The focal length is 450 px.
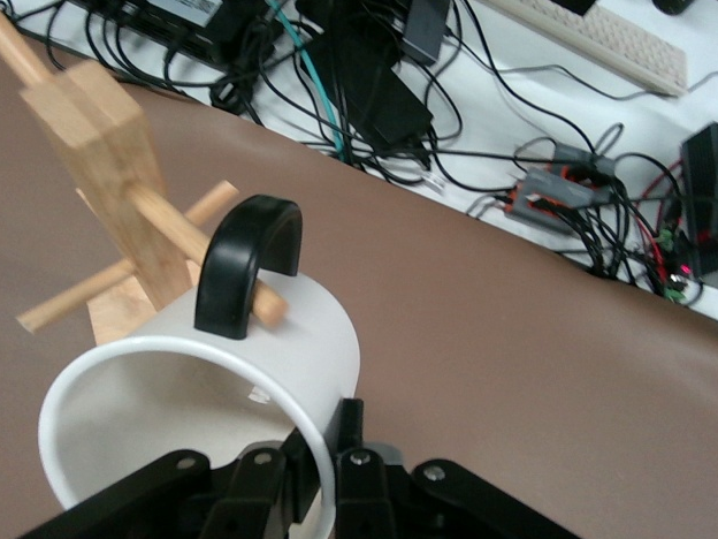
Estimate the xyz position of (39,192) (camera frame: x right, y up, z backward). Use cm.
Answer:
(-33.1, 7.9, -46.0)

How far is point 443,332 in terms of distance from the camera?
50.5 cm

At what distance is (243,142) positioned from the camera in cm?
52.6

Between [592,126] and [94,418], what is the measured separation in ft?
2.434

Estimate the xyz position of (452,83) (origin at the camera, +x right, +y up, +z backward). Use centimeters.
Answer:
(13.6, 27.0, -64.8)

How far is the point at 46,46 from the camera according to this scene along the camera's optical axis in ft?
1.663

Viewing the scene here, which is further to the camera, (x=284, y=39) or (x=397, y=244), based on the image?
(x=284, y=39)

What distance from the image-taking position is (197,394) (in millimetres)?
201

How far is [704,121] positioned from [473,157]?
1.469 ft

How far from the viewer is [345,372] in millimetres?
165

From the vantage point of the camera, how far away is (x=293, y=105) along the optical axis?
526mm

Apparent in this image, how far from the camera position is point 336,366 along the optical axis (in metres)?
0.158

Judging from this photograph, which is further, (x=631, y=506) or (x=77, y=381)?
(x=631, y=506)

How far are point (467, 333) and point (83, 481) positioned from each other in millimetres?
422

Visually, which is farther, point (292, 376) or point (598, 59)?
point (598, 59)

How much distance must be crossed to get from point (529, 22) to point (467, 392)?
599mm

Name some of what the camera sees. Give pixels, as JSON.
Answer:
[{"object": "peg", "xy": [201, 247]}]

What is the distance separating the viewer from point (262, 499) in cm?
9.6
